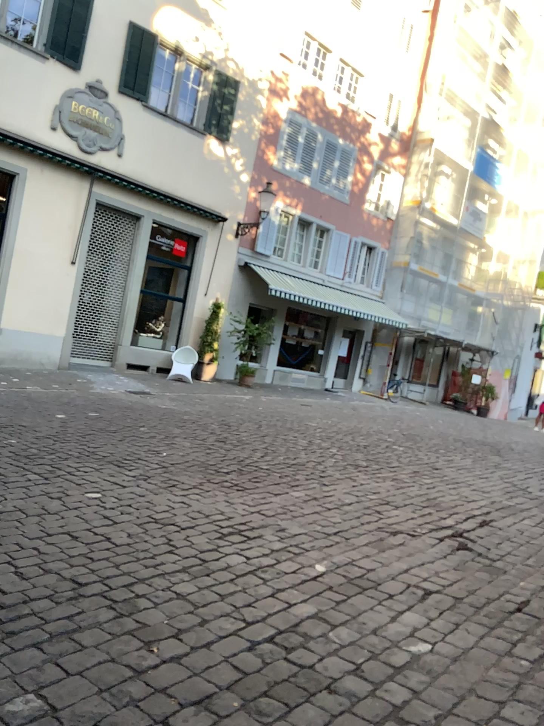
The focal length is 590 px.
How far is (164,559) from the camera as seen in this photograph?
329 centimetres

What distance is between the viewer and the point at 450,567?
3.62m

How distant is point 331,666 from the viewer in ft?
7.66

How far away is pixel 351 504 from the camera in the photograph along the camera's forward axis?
4871mm

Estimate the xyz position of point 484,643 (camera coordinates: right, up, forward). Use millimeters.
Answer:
(948, -1280, 2641)

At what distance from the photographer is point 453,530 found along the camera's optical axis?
14.6 ft

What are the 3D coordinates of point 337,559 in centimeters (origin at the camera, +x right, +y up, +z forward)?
(40, -122, 356)

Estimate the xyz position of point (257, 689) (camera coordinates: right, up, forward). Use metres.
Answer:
(-0.05, -1.20, 2.14)

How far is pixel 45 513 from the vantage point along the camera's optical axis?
3.86 metres

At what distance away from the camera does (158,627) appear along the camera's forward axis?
2.51 meters

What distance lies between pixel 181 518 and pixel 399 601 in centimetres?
163

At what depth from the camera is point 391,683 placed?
7.40ft

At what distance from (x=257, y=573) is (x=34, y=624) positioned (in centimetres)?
120

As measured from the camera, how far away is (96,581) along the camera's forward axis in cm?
290
